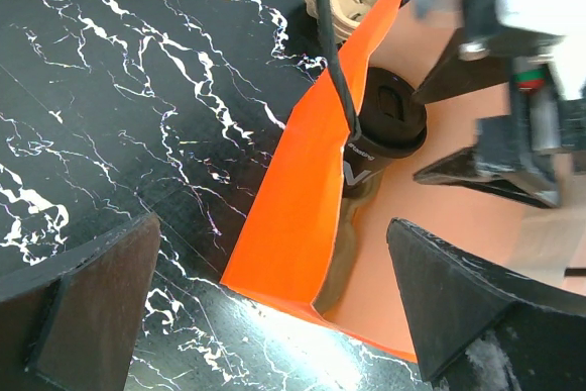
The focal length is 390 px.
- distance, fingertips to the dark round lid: 18.9 centimetres
